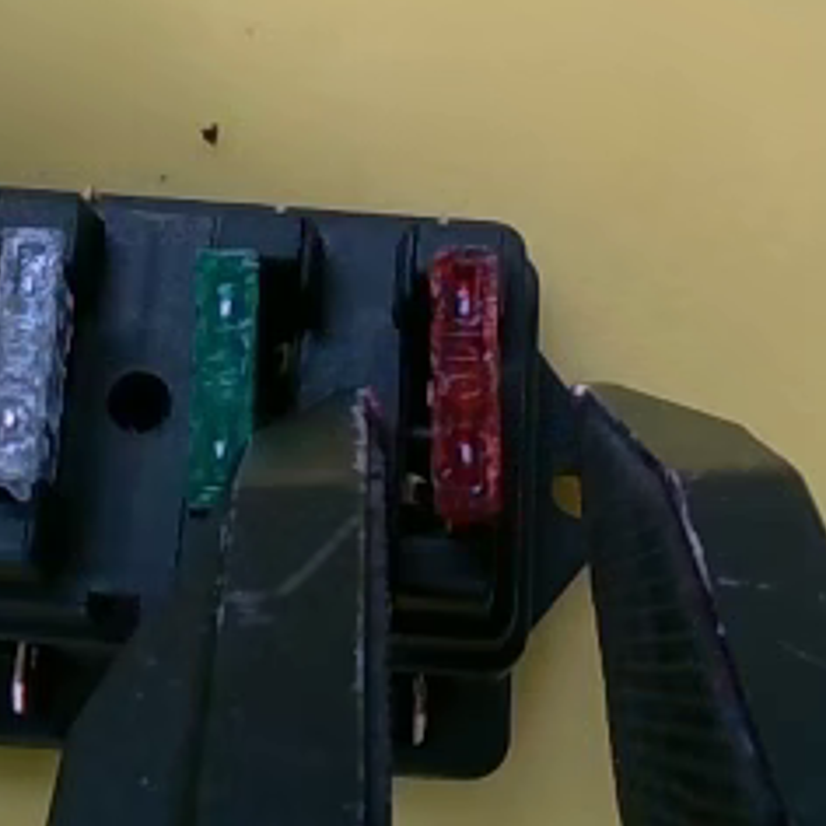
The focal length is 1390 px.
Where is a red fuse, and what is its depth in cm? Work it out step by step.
Location: (460, 383)
Edges: (465, 253), (465, 526)
Apparent size = 526 - 253 = 273 px
Physical size ≈ 2.1 cm
Distance = focal length × physical size / apparent size = 1390 × 2.1 / 273 = 10.7 cm
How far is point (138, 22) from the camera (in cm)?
14.6
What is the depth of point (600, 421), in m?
0.10
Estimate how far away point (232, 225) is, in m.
0.11
